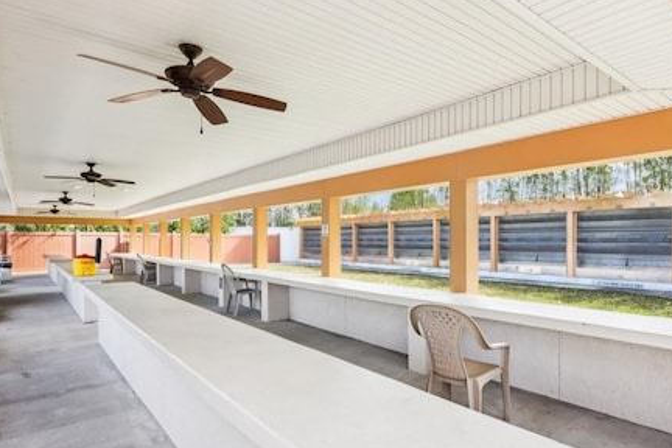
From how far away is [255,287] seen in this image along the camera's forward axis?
8.09m

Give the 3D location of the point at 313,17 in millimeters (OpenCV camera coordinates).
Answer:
(-123, -1255, 2695)

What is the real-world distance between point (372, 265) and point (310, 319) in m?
9.29

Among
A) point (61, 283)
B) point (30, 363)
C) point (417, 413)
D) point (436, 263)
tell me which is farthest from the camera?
point (436, 263)

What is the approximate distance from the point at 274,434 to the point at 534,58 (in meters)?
3.18

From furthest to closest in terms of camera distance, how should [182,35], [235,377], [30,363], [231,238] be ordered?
[231,238] > [30,363] > [182,35] > [235,377]

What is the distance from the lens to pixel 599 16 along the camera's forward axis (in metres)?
2.18

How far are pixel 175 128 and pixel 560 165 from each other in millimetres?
4341

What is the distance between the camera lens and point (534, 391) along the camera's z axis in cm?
357

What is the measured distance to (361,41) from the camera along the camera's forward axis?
2.98 meters

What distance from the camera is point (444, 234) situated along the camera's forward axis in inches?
524

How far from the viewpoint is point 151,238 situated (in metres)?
20.2

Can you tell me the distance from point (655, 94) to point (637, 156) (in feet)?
2.10

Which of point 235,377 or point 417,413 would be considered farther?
point 235,377

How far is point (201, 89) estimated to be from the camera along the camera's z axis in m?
3.23

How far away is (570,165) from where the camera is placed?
3.88 meters

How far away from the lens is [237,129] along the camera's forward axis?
17.7 feet

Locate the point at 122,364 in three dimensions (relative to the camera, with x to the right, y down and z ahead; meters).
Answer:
(-2.09, 1.40, 4.27)

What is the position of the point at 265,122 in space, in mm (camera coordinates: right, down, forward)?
(-788, -1154, 5029)

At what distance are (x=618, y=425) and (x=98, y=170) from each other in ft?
28.7

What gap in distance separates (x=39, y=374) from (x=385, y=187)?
4508 millimetres

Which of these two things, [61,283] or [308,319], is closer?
[308,319]

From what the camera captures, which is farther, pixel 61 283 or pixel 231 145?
pixel 61 283
